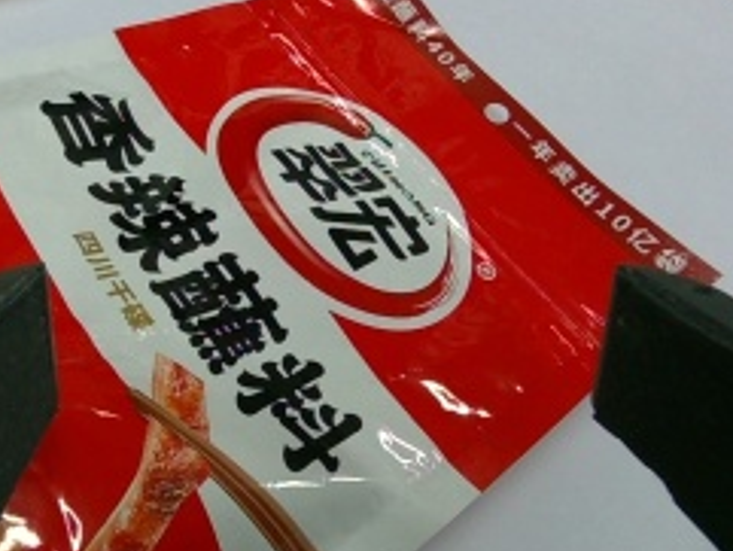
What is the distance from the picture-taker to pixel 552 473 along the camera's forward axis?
6.60 inches

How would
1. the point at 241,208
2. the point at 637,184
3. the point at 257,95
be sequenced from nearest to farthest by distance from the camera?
the point at 241,208, the point at 257,95, the point at 637,184

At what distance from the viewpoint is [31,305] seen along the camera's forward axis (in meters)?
0.082

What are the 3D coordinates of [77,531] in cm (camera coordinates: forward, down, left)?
(9.7, 3.9, 4.4)

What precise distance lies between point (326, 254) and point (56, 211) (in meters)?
0.066

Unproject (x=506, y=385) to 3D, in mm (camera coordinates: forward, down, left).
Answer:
(169, 27, -33)

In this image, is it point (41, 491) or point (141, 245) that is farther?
point (141, 245)

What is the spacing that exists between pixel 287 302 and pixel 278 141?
0.170 feet

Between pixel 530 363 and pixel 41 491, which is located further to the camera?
pixel 530 363

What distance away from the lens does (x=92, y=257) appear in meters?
0.132

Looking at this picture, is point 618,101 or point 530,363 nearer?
point 530,363

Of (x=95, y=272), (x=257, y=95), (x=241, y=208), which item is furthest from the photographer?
(x=257, y=95)

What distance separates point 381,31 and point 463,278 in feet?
0.304

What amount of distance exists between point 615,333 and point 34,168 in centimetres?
11.8

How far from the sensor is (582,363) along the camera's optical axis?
0.595 feet

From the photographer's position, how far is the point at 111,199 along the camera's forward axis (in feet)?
0.480

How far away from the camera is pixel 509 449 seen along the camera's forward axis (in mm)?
159

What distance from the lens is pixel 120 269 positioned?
13.6cm

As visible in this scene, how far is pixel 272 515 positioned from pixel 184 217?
72mm

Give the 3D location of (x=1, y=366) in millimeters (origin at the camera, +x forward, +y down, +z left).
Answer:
(73, 11, 43)

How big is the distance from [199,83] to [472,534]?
0.453ft

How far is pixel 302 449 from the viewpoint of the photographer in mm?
133

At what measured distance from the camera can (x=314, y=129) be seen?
0.191 m
